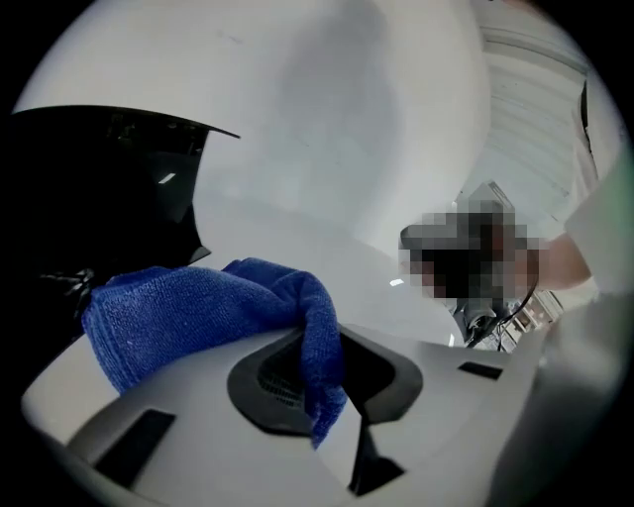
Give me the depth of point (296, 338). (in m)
around 0.086m

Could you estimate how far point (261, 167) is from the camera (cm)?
around 29.7cm

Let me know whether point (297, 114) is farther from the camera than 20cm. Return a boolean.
true

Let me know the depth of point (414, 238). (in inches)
around 5.1in

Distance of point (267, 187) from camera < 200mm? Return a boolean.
false

